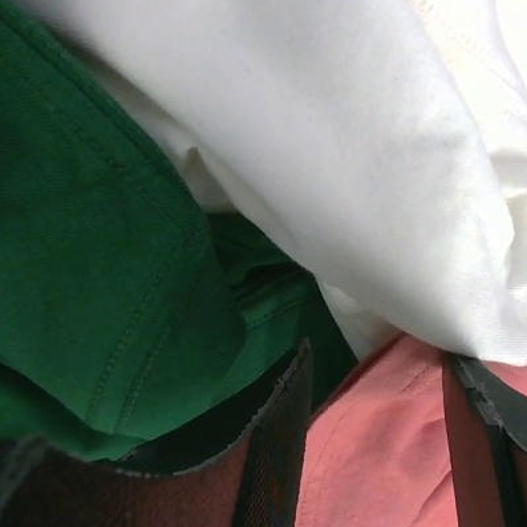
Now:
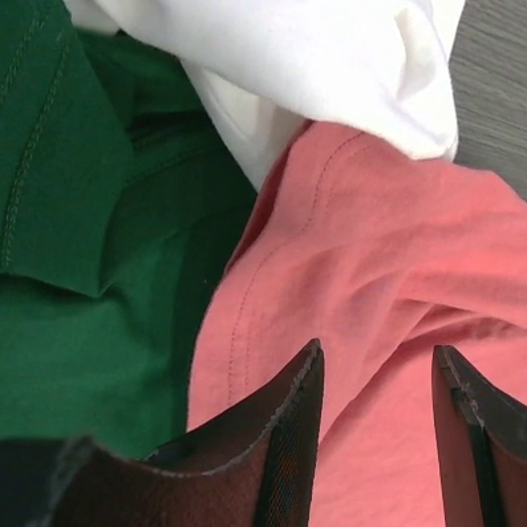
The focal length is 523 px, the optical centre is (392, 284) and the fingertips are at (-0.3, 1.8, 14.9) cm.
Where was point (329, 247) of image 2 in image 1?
[409, 397]
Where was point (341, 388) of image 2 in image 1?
[405, 521]
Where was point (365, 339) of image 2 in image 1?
[434, 472]
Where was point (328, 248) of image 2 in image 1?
[408, 398]
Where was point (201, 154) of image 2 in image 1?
[299, 304]
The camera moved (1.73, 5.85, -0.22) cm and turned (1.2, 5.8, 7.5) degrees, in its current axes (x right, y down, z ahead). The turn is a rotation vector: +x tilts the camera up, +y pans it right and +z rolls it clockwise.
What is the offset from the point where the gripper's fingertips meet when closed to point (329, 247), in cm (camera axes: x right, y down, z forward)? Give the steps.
Same point in image 1: (409, 397)
Lens distortion: small
Without the rotation = (409, 397) rotated by (-1.2, -5.8, -7.5) degrees = (372, 409)
Parallax in y = 409 − 247 = 162 px
Pixels from centre = 409 − 284 = 125 px
Depth = (focal length × move down − pixels from centre × move ahead) ÷ parallax = (523 × 5.85 − 125 × (-0.22)) ÷ 162 = (3059.55 − (-27.5)) ÷ 162 = 3087.05 ÷ 162 = 19.1 cm
Right of the camera = (x − centre x) × depth ÷ focal length = (329 − 392) × 19.1 ÷ 523 = -2.3 cm
Down from the camera = (y − centre y) × depth ÷ focal length = (247 − 284) × 19.1 ÷ 523 = -1.4 cm
Offset = (right, down, depth) − fingertips = (-2.3, -1.4, 19.1) − (-0.3, 1.8, 14.9) = (-2.0, -3.2, 4.2) cm
Between the fingers? no
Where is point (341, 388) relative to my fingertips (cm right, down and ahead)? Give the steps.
Same point in image 1: (405, 521)
Lens distortion: small
Without the rotation = (405, 521) rotated by (-1.2, -5.8, -7.5) degrees = (384, 534)
Parallax in y = 534 − 388 = 146 px
Pixels from centre = 534 − 284 = 250 px
Depth = (focal length × move down − pixels from centre × move ahead) ÷ parallax = (523 × 5.85 − 250 × (-0.22)) ÷ 146 = (3059.55 − (-55)) ÷ 146 = 3114.55 ÷ 146 = 21.3 cm
Right of the camera = (x − centre x) × depth ÷ focal length = (341 − 392) × 21.3 ÷ 523 = -2.1 cm
Down from the camera = (y − centre y) × depth ÷ focal length = (388 − 284) × 21.3 ÷ 523 = 4.2 cm
Offset = (right, down, depth) − fingertips = (-2.1, 4.2, 21.3) − (-0.3, 1.8, 14.9) = (-1.8, 2.4, 6.4) cm
Between the fingers? no
